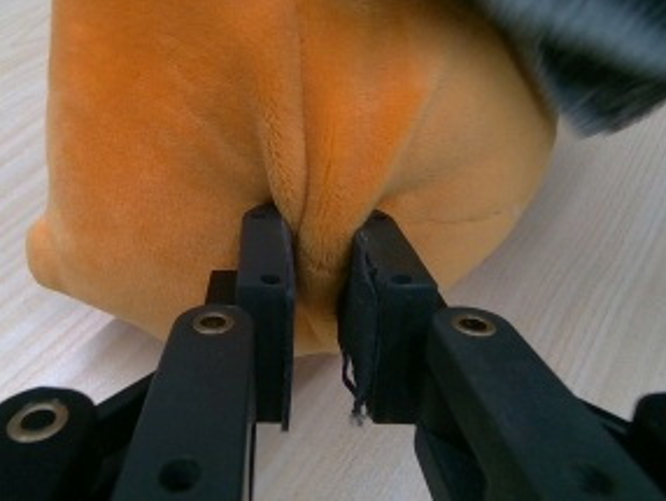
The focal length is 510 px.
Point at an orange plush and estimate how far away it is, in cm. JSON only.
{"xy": [282, 73], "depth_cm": 8.8}
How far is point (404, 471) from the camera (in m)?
0.137
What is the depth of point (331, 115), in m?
0.088
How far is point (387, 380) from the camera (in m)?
0.078
